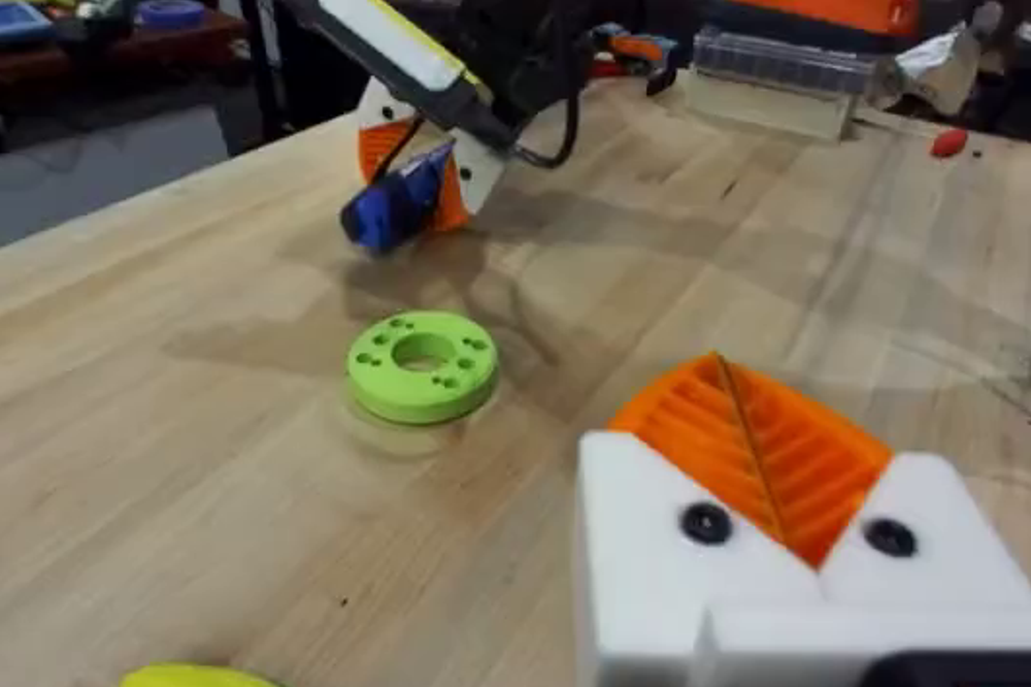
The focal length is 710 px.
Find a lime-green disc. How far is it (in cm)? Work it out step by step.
Position in the image: (422, 359)
Opposite edges: (346, 367), (496, 367)
Span in pixels = 496 - 346 = 150 px
Actual span ≈ 8.8 cm
Depth = focal length × actual span / span in pixels = 710 × 8.8 / 150 = 41.7 cm
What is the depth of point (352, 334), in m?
0.47
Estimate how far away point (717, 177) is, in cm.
70.8
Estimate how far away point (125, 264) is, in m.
0.53
